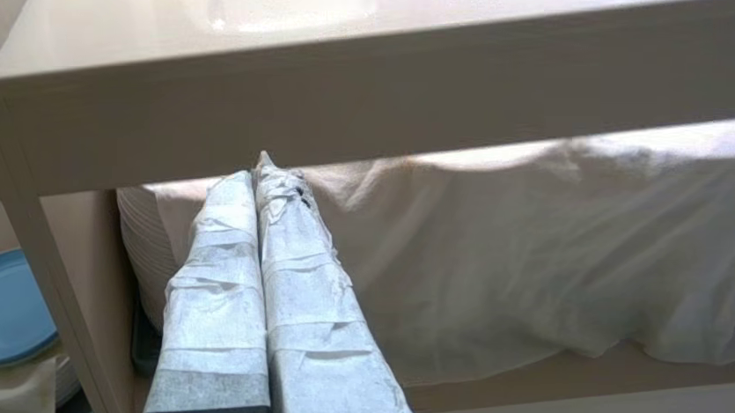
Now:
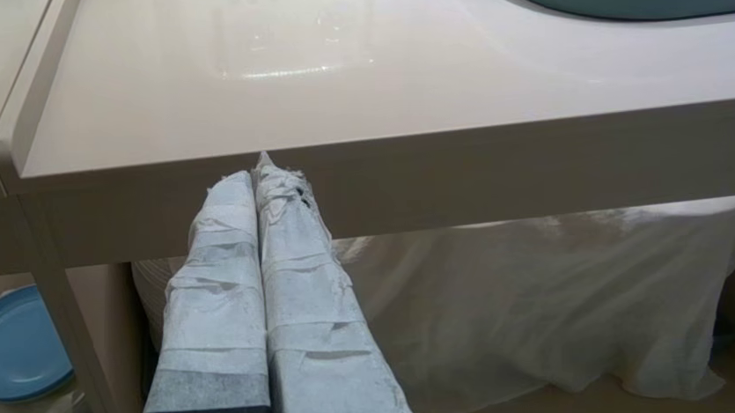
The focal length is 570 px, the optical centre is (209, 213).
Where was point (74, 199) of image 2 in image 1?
[46, 107]
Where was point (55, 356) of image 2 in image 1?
[39, 319]
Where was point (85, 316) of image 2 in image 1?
[65, 257]
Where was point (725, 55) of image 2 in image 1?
out of view
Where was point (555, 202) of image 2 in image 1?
[585, 117]
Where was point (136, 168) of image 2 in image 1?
[116, 68]
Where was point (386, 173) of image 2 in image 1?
[397, 76]
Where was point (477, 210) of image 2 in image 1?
[497, 124]
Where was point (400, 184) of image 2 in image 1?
[413, 90]
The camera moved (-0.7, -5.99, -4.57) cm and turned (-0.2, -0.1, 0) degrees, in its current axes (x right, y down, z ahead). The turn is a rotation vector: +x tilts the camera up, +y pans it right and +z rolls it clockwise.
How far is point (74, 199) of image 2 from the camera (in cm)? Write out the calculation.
Same point in image 1: (46, 107)
Lens distortion: small
With the camera's turn undone = (46, 107) rotated by (0.2, 0.1, 0) degrees = (47, 105)
Disparity in y = 105 − 199 = -94 px
Pixels from centre = 105 − 213 = -108 px
Depth = (focal length × move down − pixels from centre × move ahead) / disparity = (570 × (-5.99) − (-108) × (-4.57)) / (-94) = (-3414.3 − 493.56) / (-94) = -3907.86 / (-94) = 41.6 cm
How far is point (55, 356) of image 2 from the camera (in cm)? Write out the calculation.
Same point in image 1: (39, 319)
Lens distortion: small
With the camera's turn undone = (39, 319) rotated by (0.2, 0.1, 0) degrees = (40, 317)
Disparity in y = 317 − 356 = -39 px
Pixels from centre = 317 − 213 = 104 px
Depth = (focal length × move down − pixels from centre × move ahead) / disparity = (570 × (-5.99) − 104 × (-4.57)) / (-39) = (-3414.3 − (-475.28)) / (-39) = -2939.02 / (-39) = 75.4 cm
